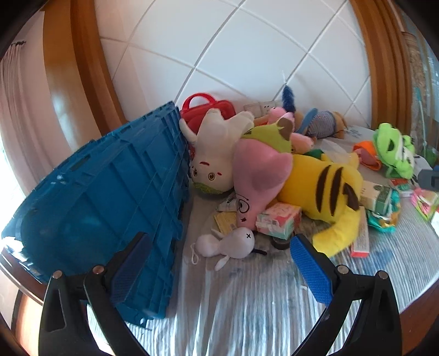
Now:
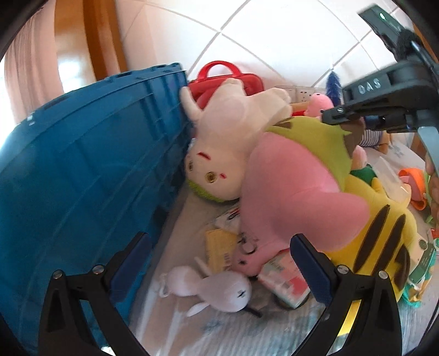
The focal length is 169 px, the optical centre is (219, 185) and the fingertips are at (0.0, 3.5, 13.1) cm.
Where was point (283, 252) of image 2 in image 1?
[268, 207]
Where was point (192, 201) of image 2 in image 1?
[198, 200]
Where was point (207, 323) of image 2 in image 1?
[231, 271]
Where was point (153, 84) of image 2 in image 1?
[166, 119]
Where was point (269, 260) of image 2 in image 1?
[260, 213]
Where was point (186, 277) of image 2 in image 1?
[209, 240]
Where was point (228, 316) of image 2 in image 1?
[244, 263]
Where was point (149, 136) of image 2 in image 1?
[171, 153]
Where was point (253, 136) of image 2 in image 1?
[234, 145]
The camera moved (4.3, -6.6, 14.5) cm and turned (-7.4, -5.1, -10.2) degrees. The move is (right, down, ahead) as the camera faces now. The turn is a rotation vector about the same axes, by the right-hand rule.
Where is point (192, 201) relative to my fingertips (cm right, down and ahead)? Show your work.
Same point in image 1: (198, 200)
Lens distortion: small
Corrected for the turn = (198, 200) rotated by (7.4, 5.1, 10.2) degrees = (213, 176)
Disparity in y = 176 - 201 = -25 px
Pixels from centre = 176 - 185 = -9 px
Depth = (focal length × move down - pixels from centre × move ahead) / disparity = (169 × (-6.6) - (-9) × 14.5) / (-25) = (-1115.4 - (-130.5)) / (-25) = -984.9 / (-25) = 39.4 cm
Right of the camera ≈ -6.4 cm
Down from the camera ≈ 3.9 cm
Offset = (right, down, depth) - fingertips = (-6.4, 3.9, 39.4) - (0.0, 3.5, 13.1) = (-6.4, 0.4, 26.3) cm
Between the fingers? no
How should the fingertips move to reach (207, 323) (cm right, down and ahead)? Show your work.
Same point in image 1: (231, 271)
Lens distortion: too large to triangulate
Depth by eye ≈ 19.0 cm
Right of the camera ≈ -1.8 cm
Down from the camera ≈ 20.8 cm
Offset = (right, down, depth) - fingertips = (-1.8, 20.8, 19.0) - (0.0, 3.5, 13.1) = (-1.8, 17.3, 5.9) cm
Between the fingers? no
